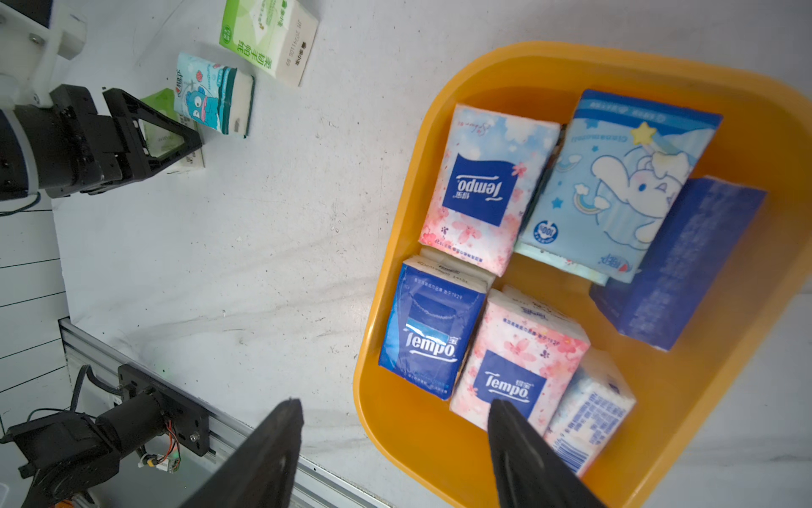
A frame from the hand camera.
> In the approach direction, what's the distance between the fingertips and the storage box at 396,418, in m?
Estimated 0.077 m.
